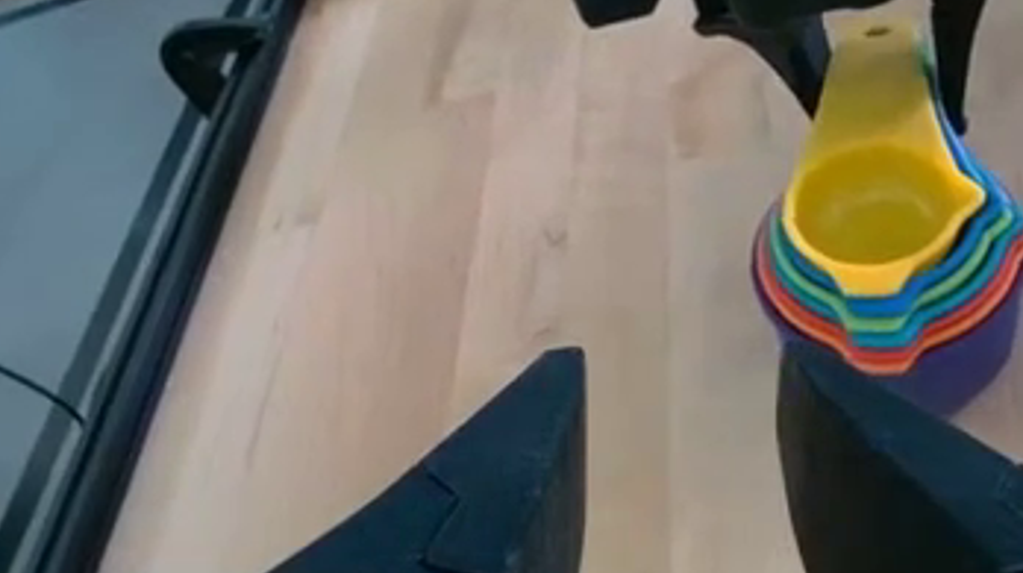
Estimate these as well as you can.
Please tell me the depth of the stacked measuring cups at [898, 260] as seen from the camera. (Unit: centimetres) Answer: 27.6 cm
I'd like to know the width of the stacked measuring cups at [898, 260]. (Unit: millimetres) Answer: 74 mm
